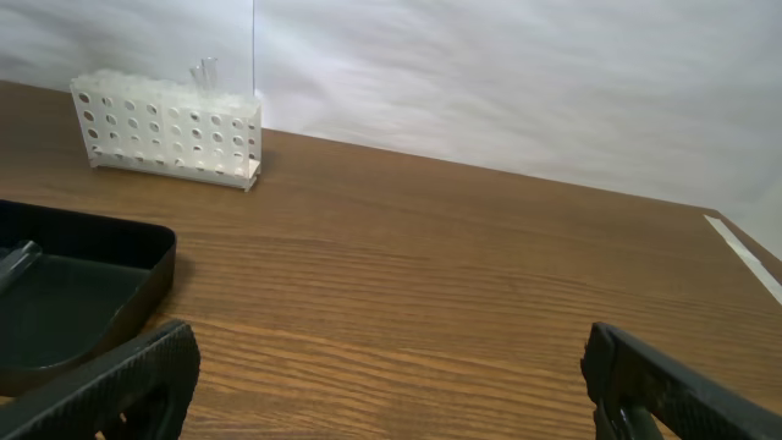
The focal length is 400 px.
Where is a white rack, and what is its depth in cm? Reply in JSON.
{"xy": [169, 128], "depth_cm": 42.9}
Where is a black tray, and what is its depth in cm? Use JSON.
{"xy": [82, 298], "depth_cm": 29.4}
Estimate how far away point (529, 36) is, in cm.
53.0
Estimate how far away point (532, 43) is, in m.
0.535
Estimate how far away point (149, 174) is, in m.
0.453
